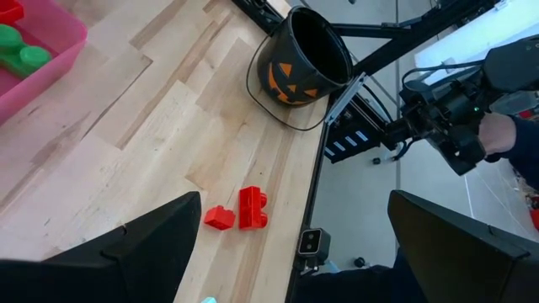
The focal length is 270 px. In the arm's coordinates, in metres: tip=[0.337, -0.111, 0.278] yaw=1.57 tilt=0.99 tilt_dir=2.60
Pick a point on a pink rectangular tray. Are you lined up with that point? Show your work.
Pink rectangular tray: at (53, 30)
Where the gripper would land if lowered straight down: (124, 255)
Offset right in the picture: about -0.140 m
Offset up in the picture: about 0.243 m
Picture right, in the arm's axes = (cos(yaw), sin(yaw)) = (cos(1.57), sin(1.57)) = (0.001, 1.000)
Picture up, in the arm's axes = (-sin(yaw), cos(yaw)) = (-1.000, 0.001)
Move = offset right * picture right + offset up * picture up = -0.140 * (0.001, 1.000) + 0.243 * (-1.000, 0.001) = (-0.243, -0.140) m
Goal = tip + move = (0.337, -0.111) + (-0.243, -0.140) = (0.094, -0.251) m
Distance to move = sqrt((-0.243)^2 + (-0.140)^2) = 0.280 m
Lined up (within 0.02 m)? 0.280 >= 0.02, so no
